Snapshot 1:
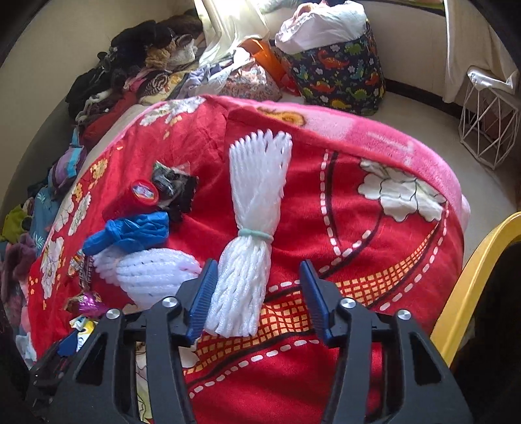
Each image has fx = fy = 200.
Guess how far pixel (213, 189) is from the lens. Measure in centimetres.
17.8 centimeters.

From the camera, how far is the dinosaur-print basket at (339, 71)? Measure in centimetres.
69.4 centimeters.

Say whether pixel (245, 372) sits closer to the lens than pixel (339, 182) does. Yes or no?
Yes.

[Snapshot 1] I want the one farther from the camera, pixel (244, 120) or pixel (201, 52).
Pixel (201, 52).

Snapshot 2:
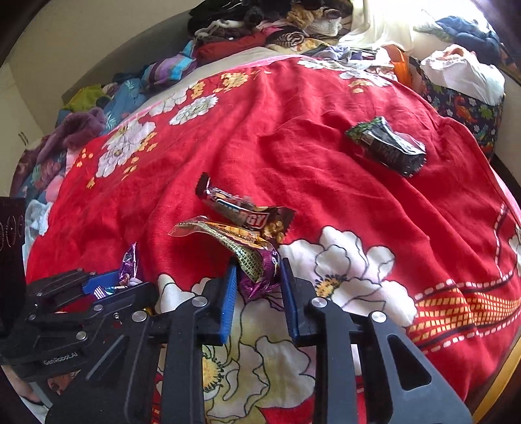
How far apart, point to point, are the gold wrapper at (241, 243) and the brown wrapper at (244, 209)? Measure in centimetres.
2.8 centimeters.

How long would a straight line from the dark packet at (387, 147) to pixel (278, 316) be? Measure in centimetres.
16.0 centimeters.

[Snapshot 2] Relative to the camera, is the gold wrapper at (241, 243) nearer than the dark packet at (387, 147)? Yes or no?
Yes.

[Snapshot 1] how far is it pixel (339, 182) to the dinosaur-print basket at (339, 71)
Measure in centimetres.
89.5 centimeters.

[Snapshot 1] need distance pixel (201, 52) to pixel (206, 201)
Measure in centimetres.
159.6 centimeters.

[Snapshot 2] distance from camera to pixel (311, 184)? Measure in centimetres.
15.8 centimeters.

